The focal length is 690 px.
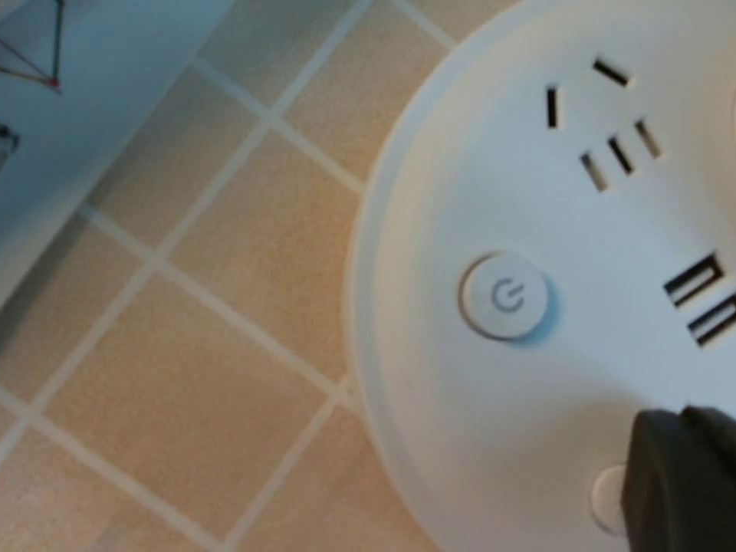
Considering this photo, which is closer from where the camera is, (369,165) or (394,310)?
(394,310)

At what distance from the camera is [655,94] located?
126 millimetres

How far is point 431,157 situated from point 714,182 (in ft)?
0.17

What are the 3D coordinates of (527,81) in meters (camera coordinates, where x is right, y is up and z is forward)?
(0.029, 0.035, 0.125)

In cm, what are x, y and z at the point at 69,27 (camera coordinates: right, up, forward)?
(-6.1, 5.1, 14.6)

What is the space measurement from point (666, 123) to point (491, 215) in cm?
3.7

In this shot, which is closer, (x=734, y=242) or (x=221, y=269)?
(x=734, y=242)

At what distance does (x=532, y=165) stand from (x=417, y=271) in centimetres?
2.8

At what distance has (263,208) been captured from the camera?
149 mm

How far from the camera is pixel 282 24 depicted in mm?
152

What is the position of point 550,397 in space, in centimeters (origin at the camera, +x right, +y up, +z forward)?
(3.2, -2.1, 12.1)

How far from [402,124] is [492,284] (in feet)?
0.11

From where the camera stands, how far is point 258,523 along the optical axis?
5.70 inches

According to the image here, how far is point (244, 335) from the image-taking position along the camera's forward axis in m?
0.15

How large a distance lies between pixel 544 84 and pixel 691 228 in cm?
3.8

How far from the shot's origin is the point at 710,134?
12.6 cm

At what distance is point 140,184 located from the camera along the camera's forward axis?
0.482 ft

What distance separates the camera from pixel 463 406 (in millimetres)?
120

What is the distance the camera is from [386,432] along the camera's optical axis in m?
0.12

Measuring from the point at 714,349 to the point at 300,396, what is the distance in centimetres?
8.2

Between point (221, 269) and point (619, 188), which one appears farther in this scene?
point (221, 269)
